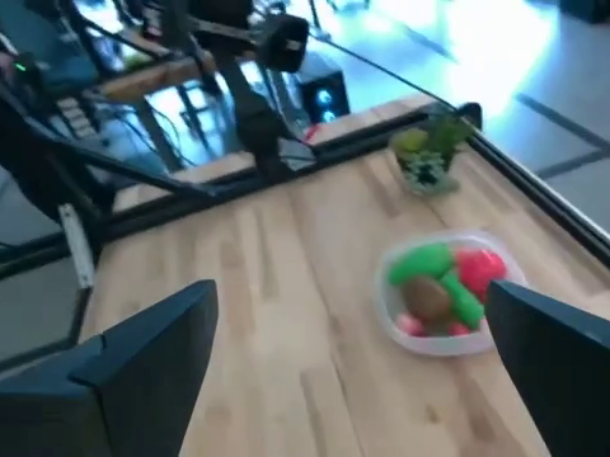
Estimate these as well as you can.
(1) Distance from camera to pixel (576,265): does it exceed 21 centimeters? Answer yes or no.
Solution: yes
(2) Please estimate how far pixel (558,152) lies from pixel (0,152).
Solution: 232.8 centimeters
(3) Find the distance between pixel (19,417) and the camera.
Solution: 4.5 centimeters
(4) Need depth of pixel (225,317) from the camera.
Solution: 59.8 centimeters
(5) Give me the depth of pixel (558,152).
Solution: 210.0 centimeters
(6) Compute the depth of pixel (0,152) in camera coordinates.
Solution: 67.2 centimeters
